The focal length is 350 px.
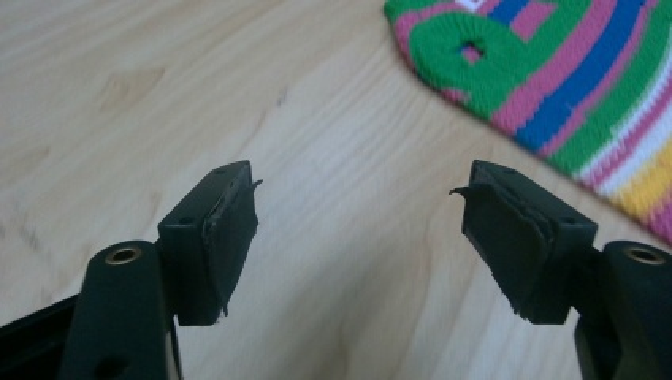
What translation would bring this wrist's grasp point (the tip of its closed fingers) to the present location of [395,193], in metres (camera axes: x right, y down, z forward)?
(0.017, 0.000, 0.046)

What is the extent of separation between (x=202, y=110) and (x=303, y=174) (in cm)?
6.7

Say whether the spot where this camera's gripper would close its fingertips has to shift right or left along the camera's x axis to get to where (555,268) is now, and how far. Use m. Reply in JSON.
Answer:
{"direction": "right", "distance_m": 0.037}

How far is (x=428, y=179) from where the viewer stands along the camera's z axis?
16.1 cm

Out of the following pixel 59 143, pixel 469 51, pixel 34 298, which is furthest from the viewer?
pixel 469 51

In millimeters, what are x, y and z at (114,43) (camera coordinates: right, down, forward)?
(-130, -87, 201)

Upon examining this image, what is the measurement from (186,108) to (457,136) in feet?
0.46

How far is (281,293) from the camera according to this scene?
137mm

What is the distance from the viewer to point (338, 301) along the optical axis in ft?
0.45

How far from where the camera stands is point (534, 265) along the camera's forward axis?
2.94 inches

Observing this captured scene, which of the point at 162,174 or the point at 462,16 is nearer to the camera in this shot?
the point at 162,174

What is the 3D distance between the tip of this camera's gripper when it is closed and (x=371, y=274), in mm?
44

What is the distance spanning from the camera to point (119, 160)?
6.46 inches

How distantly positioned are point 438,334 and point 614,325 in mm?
77

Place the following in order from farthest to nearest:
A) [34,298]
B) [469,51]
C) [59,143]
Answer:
[469,51] → [59,143] → [34,298]

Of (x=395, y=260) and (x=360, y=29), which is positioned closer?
(x=395, y=260)

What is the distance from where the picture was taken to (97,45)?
20.0cm

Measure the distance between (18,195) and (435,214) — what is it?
18.8 cm

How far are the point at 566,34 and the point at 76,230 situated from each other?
10.88 inches

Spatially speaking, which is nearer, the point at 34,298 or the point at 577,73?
the point at 34,298

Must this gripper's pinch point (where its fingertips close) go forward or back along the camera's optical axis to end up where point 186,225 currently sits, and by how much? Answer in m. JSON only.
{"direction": "back", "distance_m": 0.042}

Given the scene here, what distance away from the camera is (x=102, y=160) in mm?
164

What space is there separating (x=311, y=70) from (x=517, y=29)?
124mm

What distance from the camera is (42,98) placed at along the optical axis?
0.594ft

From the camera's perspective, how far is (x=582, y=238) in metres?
0.07

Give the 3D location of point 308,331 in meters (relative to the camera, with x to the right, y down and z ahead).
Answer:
(-0.011, 0.054, 0.131)

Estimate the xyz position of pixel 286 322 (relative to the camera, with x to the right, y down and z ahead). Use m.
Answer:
(-0.019, 0.051, 0.132)
